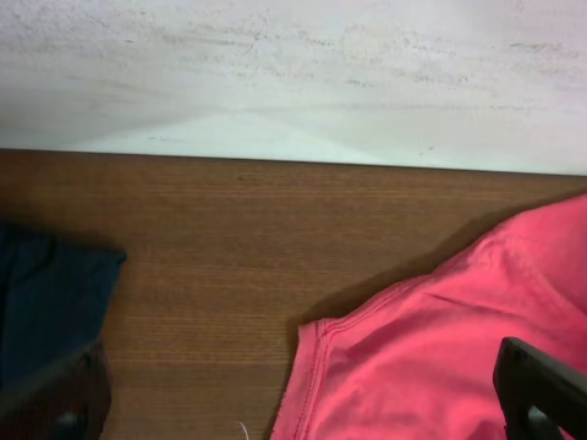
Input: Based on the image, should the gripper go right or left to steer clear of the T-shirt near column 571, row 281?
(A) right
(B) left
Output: (B) left
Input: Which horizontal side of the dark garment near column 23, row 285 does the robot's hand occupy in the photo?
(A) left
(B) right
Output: (B) right
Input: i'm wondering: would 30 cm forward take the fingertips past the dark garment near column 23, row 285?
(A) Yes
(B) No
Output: (A) Yes
